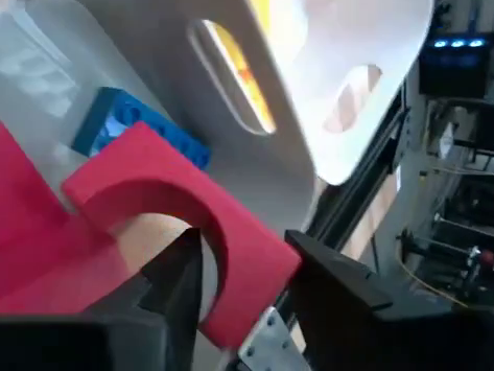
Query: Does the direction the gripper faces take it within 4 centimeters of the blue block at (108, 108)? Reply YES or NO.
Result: NO
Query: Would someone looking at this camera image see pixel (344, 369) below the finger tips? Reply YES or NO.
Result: YES
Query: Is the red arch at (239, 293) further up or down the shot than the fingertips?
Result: down
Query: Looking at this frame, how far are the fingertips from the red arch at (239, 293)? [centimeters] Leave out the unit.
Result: 2.9
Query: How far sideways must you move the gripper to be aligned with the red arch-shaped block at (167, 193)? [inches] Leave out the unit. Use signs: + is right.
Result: -0.9
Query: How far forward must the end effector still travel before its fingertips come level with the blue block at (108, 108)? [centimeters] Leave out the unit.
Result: 4.7
